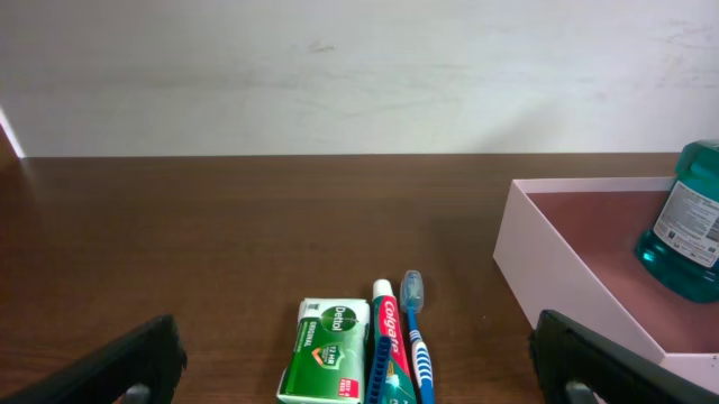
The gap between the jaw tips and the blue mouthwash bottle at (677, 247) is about 0.372 m.
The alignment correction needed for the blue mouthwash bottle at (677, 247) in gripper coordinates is 0.289 m to the right and 0.109 m down.
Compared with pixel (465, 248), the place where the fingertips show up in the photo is lower.
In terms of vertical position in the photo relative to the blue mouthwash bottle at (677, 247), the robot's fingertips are further down.
